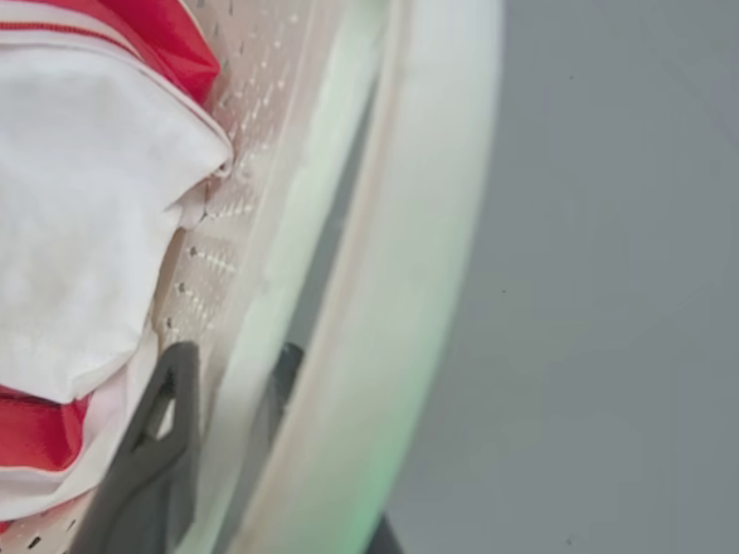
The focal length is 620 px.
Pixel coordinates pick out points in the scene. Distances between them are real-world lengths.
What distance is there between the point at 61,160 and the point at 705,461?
332 mm

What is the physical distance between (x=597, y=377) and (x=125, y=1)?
273 mm

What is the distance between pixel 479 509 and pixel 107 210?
0.23 m

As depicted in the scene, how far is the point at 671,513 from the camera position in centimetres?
33.8

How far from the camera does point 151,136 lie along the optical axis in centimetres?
19.9

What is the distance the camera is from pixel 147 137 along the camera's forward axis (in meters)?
0.20

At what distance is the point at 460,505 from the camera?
315mm

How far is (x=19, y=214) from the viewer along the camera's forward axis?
182 mm

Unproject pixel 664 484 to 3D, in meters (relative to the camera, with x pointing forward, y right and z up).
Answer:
(0.338, 0.143, -0.103)

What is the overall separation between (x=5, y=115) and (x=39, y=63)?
0.02m

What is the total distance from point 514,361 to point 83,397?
0.21 meters

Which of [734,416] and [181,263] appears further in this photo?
[734,416]

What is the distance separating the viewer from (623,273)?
1.129ft

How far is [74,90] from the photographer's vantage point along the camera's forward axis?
0.609 feet

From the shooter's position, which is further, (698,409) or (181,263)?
(698,409)

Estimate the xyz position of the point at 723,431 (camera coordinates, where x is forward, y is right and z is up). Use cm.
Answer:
(34.8, 17.2, -7.8)

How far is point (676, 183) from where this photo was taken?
354mm

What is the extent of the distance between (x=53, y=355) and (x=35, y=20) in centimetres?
10.5

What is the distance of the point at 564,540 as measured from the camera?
1.069ft

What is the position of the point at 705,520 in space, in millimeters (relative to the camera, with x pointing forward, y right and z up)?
(342, 164, -122)
